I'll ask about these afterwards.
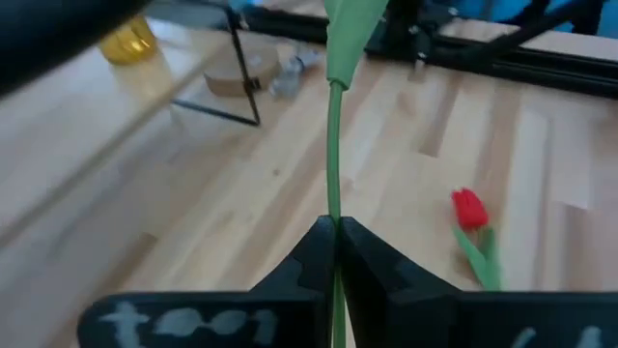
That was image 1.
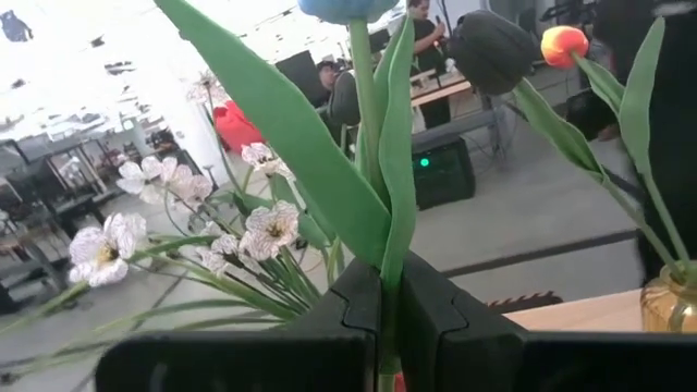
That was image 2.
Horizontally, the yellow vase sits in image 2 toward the right.
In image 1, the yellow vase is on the left.
